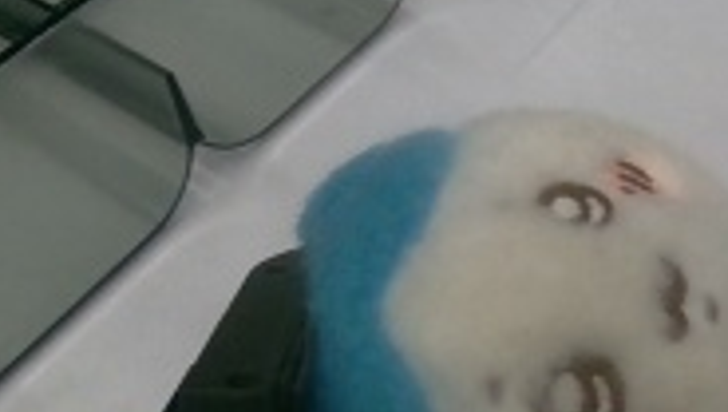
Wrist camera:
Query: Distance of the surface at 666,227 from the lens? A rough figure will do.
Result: 8 centimetres
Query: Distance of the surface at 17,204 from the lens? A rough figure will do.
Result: 15 centimetres
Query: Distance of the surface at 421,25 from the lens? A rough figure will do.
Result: 17 centimetres
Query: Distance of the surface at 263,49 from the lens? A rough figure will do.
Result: 17 centimetres
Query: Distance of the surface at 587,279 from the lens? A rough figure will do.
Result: 8 centimetres
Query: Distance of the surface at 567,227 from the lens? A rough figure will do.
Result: 8 centimetres
